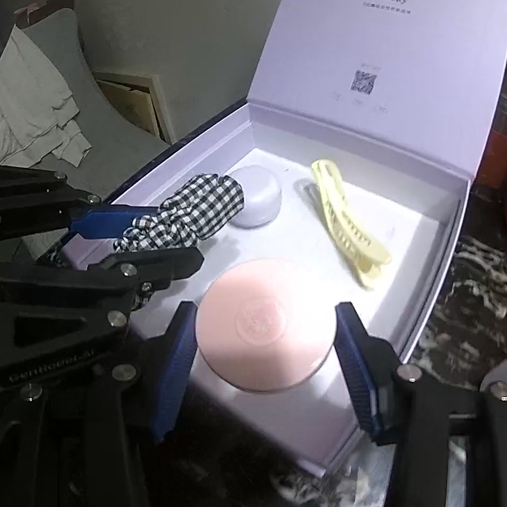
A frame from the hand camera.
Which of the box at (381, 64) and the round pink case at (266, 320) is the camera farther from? The box
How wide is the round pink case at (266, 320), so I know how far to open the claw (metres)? About 0.05 metres
